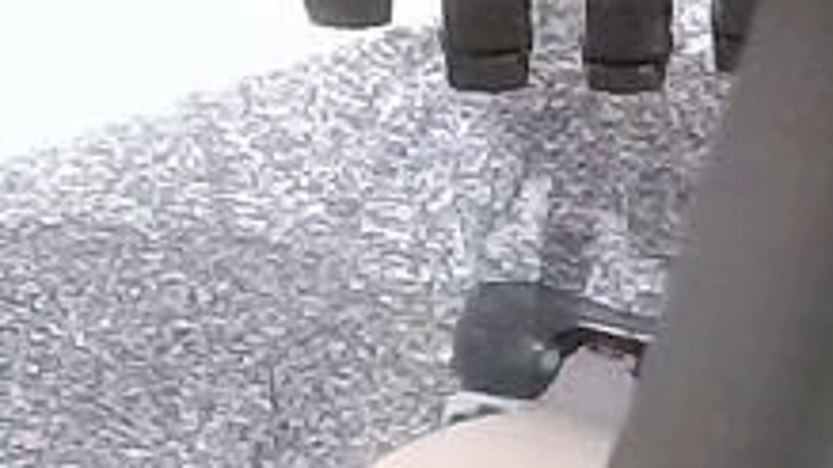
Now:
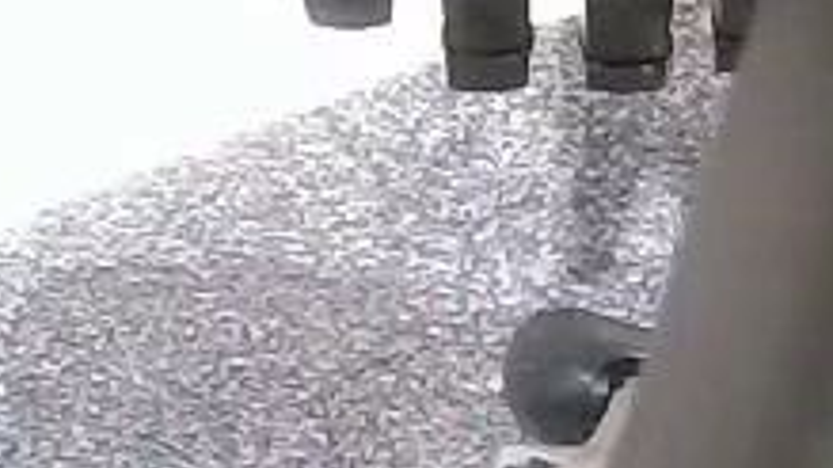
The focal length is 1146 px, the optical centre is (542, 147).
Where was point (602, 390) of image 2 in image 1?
[553, 359]
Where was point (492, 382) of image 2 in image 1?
[442, 352]
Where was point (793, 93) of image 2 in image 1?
on the gripper
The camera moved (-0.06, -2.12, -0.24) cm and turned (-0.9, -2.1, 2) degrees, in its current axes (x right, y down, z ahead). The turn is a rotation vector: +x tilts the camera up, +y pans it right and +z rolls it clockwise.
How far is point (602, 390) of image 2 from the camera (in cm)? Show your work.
Match in image 1: (553, 359)
Lens distortion: small
With the camera's turn undone = (553, 359) rotated by (0.9, 2.1, -2) degrees = (602, 339)
Shift in y = 339 − 390 = -51 px
Pixels from centre = 339 − 147 = 192 px
Depth = (focal length × move down − pixels from centre × move ahead) ÷ shift = (1146 × (-2.12) − 192 × (-0.24)) ÷ (-51) = (-2429.52 − (-46.08)) ÷ (-51) = -2383.44 ÷ (-51) = 46.7 cm
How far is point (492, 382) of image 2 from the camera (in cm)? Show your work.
Match in image 1: (442, 352)
Lens distortion: small
With the camera's turn undone = (442, 352) rotated by (0.9, 2.1, -2) degrees = (491, 336)
Shift in y = 336 − 382 = -46 px
Pixels from centre = 336 − 147 = 189 px
Depth = (focal length × move down − pixels from centre × move ahead) ÷ shift = (1146 × (-2.12) − 189 × (-0.24)) ÷ (-46) = (-2429.52 − (-45.36)) ÷ (-46) = -2384.16 ÷ (-46) = 51.8 cm
